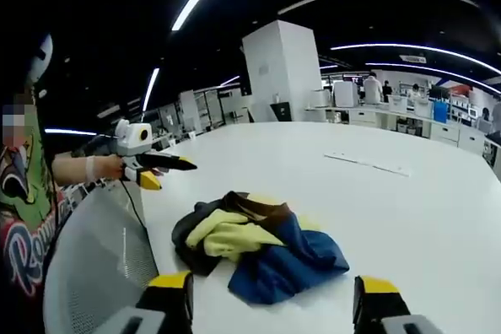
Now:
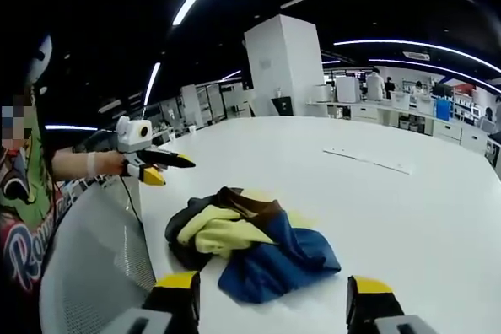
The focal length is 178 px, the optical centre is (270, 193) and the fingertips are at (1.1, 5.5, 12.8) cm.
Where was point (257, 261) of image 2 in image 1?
[269, 263]
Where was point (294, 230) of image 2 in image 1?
[303, 232]
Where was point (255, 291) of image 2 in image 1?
[268, 292]
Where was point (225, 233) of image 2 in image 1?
[234, 236]
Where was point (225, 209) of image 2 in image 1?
[232, 213]
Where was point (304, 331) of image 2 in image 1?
[316, 330]
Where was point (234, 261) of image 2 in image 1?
[245, 264]
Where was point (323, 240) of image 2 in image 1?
[330, 241]
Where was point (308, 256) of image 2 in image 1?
[319, 256]
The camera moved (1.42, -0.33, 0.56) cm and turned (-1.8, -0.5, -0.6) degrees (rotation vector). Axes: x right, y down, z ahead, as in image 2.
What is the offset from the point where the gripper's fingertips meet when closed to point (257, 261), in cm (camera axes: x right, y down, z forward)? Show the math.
Same point in image 1: (269, 263)
Lens distortion: small
With the camera's turn undone = (269, 263) rotated by (1.8, 0.5, 0.6) degrees = (270, 257)
Parallax in x = 270 - 257 = 13 px
Pixels from centre = 270 - 270 = 0 px
Depth = (focal length · move right - pixels from centre · move ahead) / parallax = (178 · 1.42 - 0 · 0.56) / 13 = (252.76 - 0) / 13 = 252.76 / 13 = 19.4 cm
Right of the camera ≈ -1.5 cm
Down from the camera ≈ 8.0 cm
Offset = (right, down, depth) - fingertips = (-1.5, 8.0, 19.4) - (1.1, 5.5, 12.8) = (-2.6, 2.5, 6.6) cm
Between the fingers? no
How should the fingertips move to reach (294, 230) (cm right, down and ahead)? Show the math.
Same point in image 1: (303, 232)
Lens distortion: small
With the camera's turn undone = (303, 232) rotated by (1.8, 0.5, 0.6) degrees = (304, 227)
Parallax in x = 304 - 294 = 10 px
Pixels from centre = 304 - 270 = 34 px
Depth = (focal length · move right - pixels from centre · move ahead) / parallax = (178 · 1.42 - 34 · 0.56) / 10 = (252.76 - 19.04) / 10 = 233.72 / 10 = 23.4 cm
Right of the camera = (x - centre x) · depth / focal length = (294 - 270) · 23.4 / 178 = 3.2 cm
Down from the camera = (y - centre y) · depth / focal length = (230 - 193) · 23.4 / 178 = 4.9 cm
Offset = (right, down, depth) - fingertips = (3.2, 4.9, 23.4) - (1.1, 5.5, 12.8) = (2.1, -0.6, 10.6) cm
Between the fingers? no
